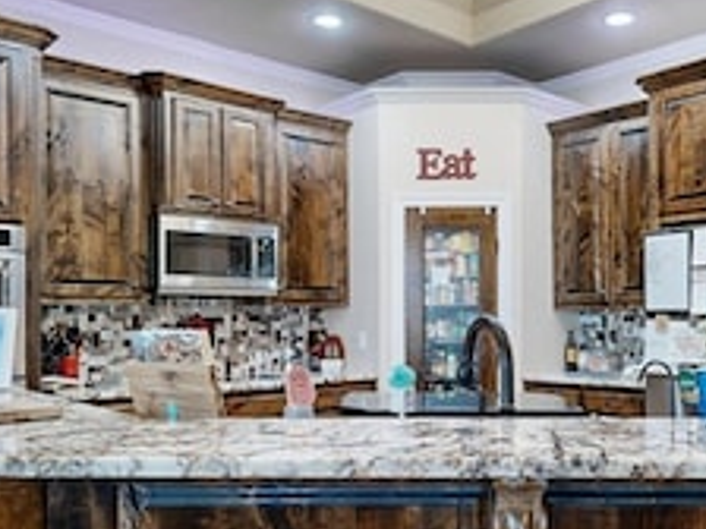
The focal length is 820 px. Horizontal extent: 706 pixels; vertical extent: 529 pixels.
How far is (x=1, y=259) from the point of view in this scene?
403 centimetres

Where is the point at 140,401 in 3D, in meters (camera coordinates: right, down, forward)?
(-0.53, 0.36, 2.17)

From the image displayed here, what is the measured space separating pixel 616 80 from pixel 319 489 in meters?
4.85

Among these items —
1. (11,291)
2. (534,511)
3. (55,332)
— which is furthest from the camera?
(55,332)

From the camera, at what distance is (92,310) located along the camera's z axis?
501cm

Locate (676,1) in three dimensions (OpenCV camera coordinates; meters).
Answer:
(1.79, -1.43, 4.40)

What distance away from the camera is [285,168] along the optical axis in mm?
5478

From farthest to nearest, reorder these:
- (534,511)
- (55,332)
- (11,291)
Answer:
(55,332)
(11,291)
(534,511)

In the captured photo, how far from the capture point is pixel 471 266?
5.47 metres

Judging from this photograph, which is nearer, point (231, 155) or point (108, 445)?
point (108, 445)

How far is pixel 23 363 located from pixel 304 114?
241cm

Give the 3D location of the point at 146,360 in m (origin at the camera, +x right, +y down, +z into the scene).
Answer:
(-0.56, 0.28, 2.38)

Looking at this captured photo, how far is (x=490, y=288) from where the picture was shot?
541 centimetres

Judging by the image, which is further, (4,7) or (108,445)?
(4,7)

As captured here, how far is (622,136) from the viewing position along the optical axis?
516 centimetres

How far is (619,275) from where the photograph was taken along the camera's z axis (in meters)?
5.04

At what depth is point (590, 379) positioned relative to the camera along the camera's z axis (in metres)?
4.98

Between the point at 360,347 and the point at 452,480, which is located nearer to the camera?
the point at 452,480

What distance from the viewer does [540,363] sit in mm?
5514

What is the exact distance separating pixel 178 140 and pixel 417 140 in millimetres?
1576

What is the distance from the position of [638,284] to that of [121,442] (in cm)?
408

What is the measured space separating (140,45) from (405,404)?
314 centimetres

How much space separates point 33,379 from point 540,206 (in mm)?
3314
